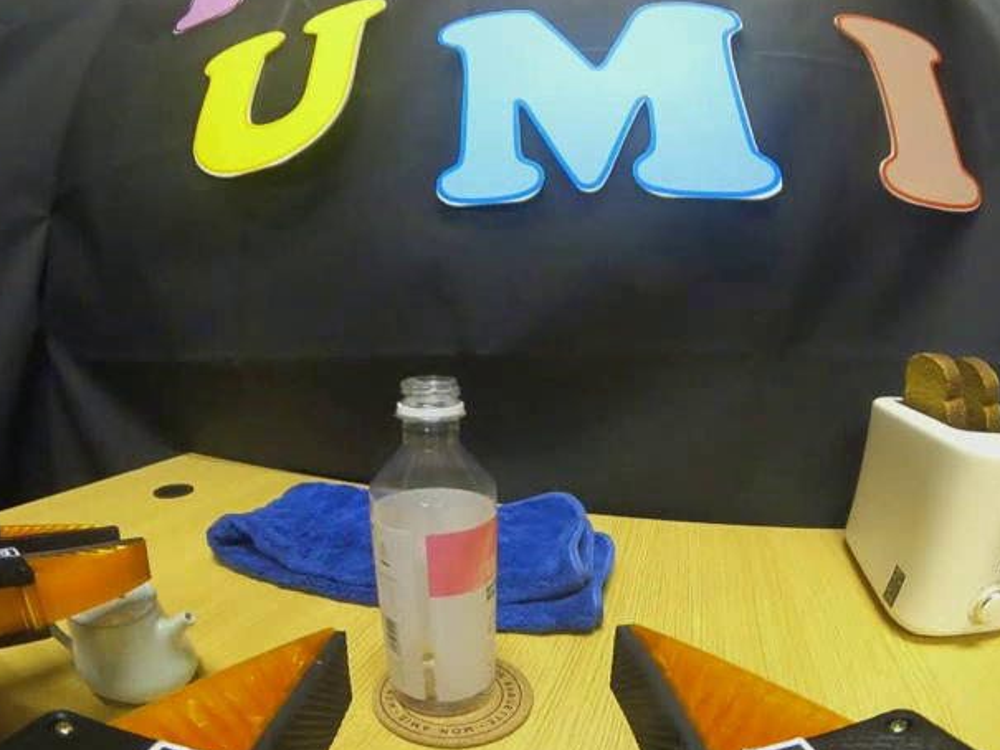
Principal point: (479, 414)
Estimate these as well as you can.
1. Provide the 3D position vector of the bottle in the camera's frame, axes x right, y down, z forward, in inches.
(-0.8, 1.4, 8.3)
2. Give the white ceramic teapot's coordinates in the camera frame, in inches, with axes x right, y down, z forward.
(-7.3, 5.8, 8.1)
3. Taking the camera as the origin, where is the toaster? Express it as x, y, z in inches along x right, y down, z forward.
(11.6, 3.6, 10.6)
